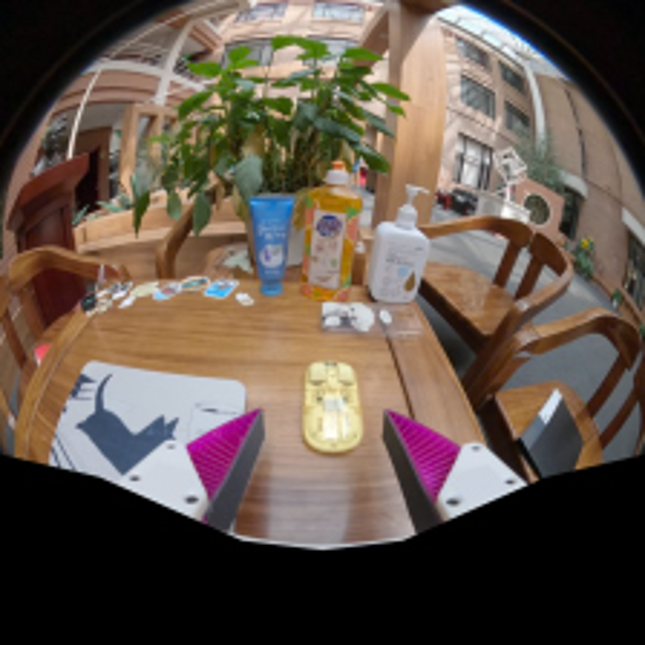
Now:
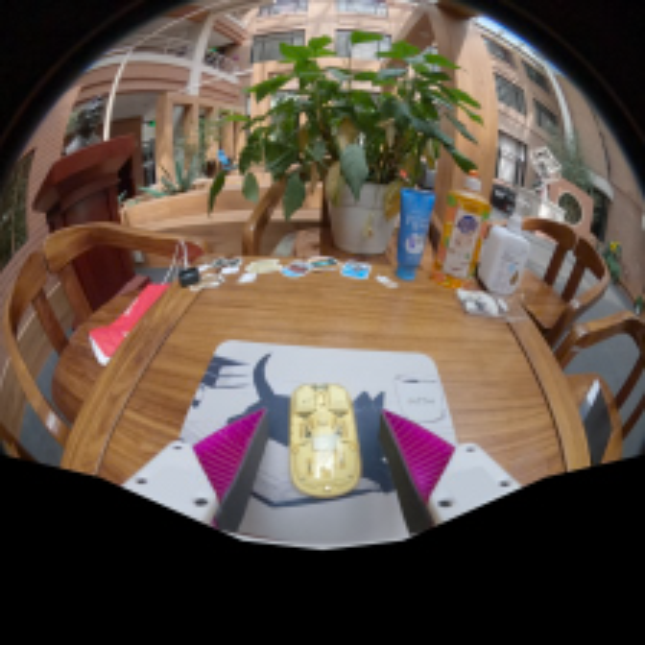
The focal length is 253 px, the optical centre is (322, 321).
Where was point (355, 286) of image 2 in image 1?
[209, 306]
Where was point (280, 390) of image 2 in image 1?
[108, 405]
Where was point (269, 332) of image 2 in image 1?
[118, 354]
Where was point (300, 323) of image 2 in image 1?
[142, 346]
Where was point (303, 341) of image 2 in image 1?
[137, 363]
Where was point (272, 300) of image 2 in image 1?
[133, 324]
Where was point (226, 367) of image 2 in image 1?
[84, 383]
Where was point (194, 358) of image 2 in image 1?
[72, 375]
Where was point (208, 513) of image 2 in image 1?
on the gripper
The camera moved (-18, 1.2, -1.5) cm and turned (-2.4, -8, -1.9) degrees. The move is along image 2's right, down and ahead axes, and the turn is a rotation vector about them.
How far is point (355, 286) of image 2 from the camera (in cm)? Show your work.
Match in image 1: (209, 306)
Lens distortion: too large to triangulate
Depth by eye ≈ 41.0 cm
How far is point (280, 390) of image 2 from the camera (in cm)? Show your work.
Match in image 1: (108, 405)
Lens distortion: too large to triangulate
Depth by eye ≈ 24.6 cm
